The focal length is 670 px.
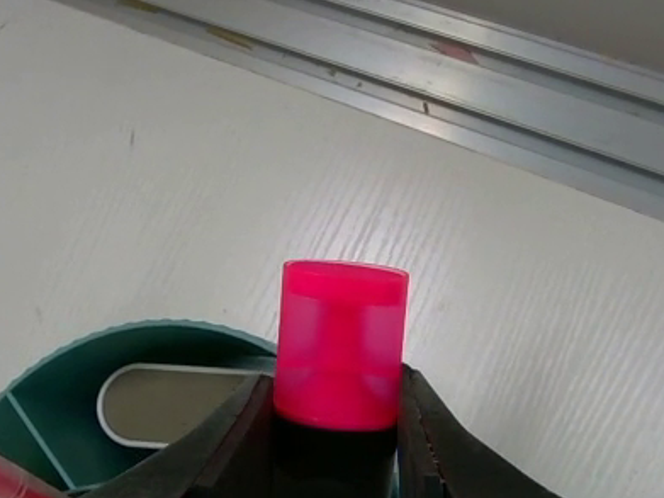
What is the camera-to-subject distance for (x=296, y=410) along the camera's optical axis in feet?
0.432

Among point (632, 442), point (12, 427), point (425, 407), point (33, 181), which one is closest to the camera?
point (425, 407)

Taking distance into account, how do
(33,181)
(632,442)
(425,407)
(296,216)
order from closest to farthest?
(425,407) → (632,442) → (296,216) → (33,181)

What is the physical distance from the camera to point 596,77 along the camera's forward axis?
11.71 inches

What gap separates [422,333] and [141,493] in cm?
19.4

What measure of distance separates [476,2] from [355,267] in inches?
9.49

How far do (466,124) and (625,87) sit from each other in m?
0.071

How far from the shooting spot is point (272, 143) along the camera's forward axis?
1.001ft

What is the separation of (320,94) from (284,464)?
8.80 inches

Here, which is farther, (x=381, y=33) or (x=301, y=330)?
(x=381, y=33)

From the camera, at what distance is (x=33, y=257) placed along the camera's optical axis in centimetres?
32.1

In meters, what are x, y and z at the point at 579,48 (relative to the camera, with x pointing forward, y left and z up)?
(0.316, -0.116, 0.094)

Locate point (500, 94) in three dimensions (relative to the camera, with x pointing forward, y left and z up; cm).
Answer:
(30.6, -7.6, 6.9)

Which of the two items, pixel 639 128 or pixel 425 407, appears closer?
pixel 425 407

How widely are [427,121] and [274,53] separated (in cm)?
8.8

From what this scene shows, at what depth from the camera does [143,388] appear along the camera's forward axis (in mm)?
219

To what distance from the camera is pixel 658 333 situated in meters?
0.244

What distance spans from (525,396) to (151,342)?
0.139 meters

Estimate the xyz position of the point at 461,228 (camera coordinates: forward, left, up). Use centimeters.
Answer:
(27.4, -5.3, 0.8)

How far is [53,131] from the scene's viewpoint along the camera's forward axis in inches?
13.24

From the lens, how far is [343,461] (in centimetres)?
12.9

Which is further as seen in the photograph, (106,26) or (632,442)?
(106,26)

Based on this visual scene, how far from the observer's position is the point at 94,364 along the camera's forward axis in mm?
212
